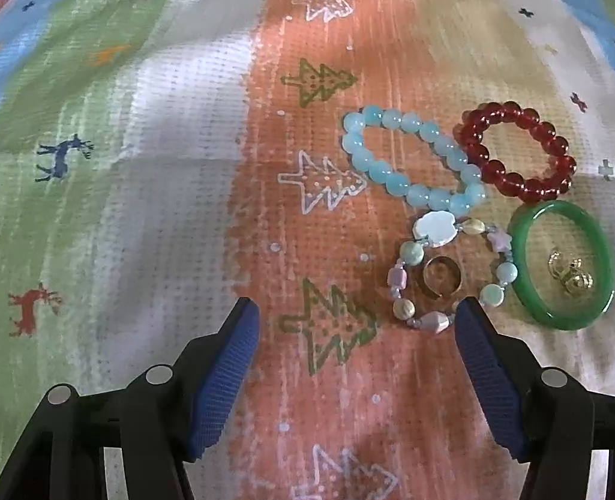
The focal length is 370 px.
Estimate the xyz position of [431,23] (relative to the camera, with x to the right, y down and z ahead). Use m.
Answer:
(0.085, -0.162, 0.216)

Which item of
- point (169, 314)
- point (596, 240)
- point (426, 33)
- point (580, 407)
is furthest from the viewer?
point (426, 33)

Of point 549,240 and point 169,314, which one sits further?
point 549,240

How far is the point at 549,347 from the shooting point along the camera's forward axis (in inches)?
5.84

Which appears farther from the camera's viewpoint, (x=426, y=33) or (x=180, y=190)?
(x=426, y=33)

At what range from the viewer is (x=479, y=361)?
9.1cm

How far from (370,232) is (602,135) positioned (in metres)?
0.194

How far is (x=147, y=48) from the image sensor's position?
0.626 ft

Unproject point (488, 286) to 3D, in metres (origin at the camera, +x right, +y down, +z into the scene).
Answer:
(0.081, 0.018, 0.153)

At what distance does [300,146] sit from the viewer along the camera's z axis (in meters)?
0.176

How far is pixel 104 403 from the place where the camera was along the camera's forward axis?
0.075m

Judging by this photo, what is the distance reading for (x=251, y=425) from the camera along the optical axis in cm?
13.1

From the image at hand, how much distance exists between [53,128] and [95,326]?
117mm

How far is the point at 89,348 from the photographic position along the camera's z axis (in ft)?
0.441

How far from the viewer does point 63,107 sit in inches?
6.75

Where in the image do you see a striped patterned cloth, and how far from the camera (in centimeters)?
(170, 177), 16.5 centimeters

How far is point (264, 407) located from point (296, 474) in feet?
0.098

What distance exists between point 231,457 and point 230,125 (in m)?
0.152

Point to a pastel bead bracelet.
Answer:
(449, 273)
